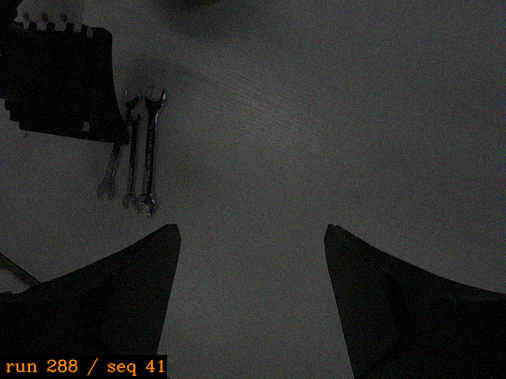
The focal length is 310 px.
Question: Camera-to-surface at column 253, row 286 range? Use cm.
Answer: 30.8

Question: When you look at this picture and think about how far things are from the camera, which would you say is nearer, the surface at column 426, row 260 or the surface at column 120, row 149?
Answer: surface at column 426, row 260

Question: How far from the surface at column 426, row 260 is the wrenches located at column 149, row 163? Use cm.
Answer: 29.5

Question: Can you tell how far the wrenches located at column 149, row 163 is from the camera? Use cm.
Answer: 34.5

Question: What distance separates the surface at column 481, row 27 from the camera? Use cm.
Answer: 29.9

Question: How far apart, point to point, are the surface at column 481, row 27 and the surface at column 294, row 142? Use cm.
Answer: 21.1

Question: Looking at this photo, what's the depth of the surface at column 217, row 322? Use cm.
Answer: 31.0

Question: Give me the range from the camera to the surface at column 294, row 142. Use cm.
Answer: 31.9

